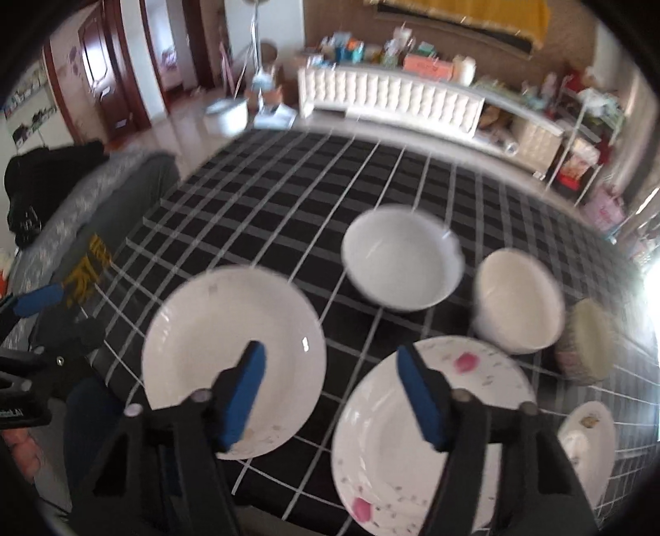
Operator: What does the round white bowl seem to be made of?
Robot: It looks like glazed ceramic.
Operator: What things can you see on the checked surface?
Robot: White plates, bowls and a cup-like dish
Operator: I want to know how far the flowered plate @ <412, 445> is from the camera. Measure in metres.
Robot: The image puts the flowered plate @ <412, 445> at a depth of 0.166 m.
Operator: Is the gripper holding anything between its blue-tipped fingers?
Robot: No, the gripper's fingers are open and don't seem to be holding anything.
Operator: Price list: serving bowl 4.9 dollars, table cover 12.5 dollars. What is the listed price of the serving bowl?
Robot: 4.9 dollars
